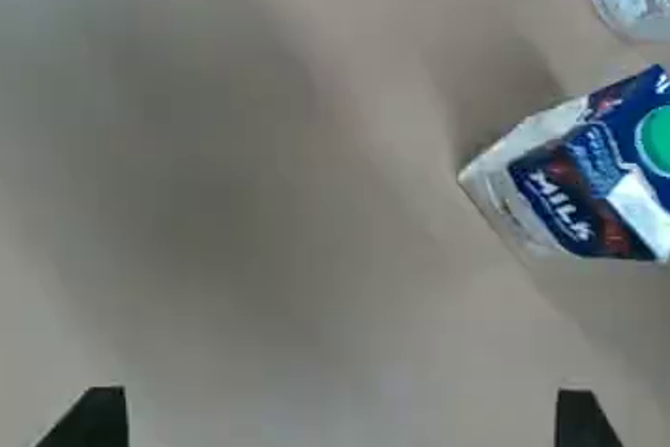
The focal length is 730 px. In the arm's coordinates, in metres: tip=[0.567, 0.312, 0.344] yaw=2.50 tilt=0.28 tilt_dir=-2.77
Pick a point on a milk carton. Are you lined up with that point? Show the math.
Milk carton: pixel (601, 168)
Spot straight below the gripper: (303, 295)
Gap right in the image ≈ 0.129 m
Gap up in the image ≈ 0.068 m
Image right, in the arm's axes = (cos(yaw), sin(yaw)) = (cos(2.50), sin(2.50)) = (-0.801, 0.598)
Image up, in the arm's axes = (-sin(yaw), cos(yaw)) = (-0.598, -0.801)
Move = gap right × image right + gap up × image up = 0.129 × (-0.801, 0.598) + 0.068 × (-0.598, -0.801) = (-0.144, 0.023) m
New position = tip + move = (0.567, 0.312) + (-0.144, 0.023) = (0.423, 0.335) m
Length of the move = √((-0.144)² + 0.023²) = 0.146 m
Lined up (within 0.02 m)? 0.146 ≥ 0.02, so no
